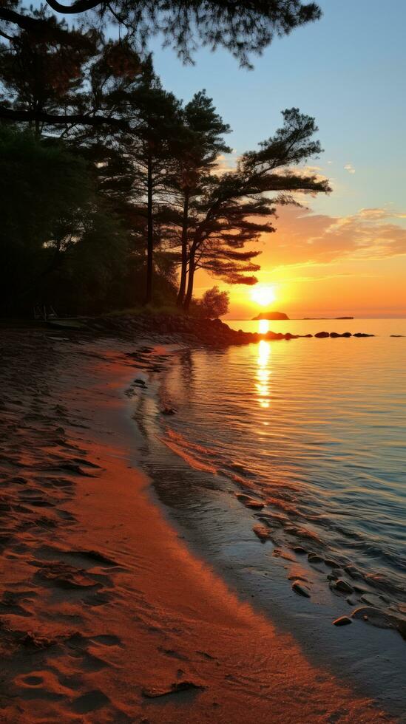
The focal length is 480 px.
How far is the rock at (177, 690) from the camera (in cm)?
208.8
